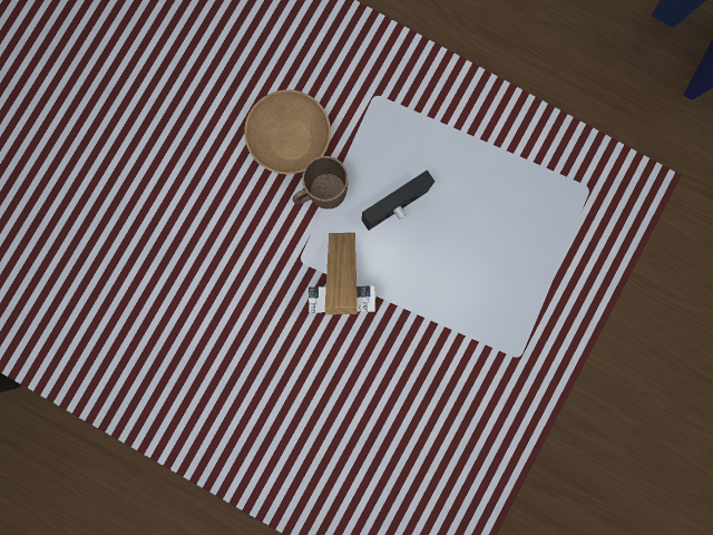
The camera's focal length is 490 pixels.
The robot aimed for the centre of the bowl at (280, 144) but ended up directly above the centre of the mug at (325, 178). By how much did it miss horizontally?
approx. 13.4 centimeters

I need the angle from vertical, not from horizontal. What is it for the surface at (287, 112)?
approx. 47 degrees

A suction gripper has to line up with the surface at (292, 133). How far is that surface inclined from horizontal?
approx. 0 degrees

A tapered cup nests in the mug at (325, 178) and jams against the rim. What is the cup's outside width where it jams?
approx. 7.9 centimeters

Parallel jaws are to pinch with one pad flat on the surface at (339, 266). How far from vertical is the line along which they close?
approx. 51 degrees

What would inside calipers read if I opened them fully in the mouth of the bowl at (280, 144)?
approx. 16.4 centimeters

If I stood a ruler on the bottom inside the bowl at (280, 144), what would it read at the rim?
approx. 4.9 centimeters

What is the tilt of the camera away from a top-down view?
approx. 4 degrees

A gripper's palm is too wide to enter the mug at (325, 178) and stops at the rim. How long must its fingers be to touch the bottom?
approx. 10.1 centimeters

